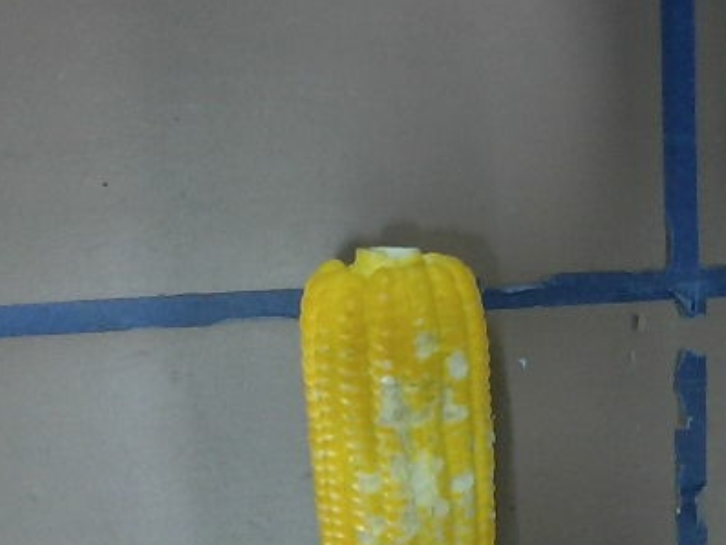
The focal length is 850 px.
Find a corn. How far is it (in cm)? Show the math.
Location: (392, 324)
Opposite edges: (316, 494), (493, 483)
Apparent size = √((493 − 316)² + (494 − 483)²) = 177 px
Actual size ≈ 4.9 cm
Distance = focal length × actual size / apparent size = 850 × 4.9 / 177 = 23.5 cm
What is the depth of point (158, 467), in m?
0.270
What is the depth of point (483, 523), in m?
0.235
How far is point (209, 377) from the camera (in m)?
0.265
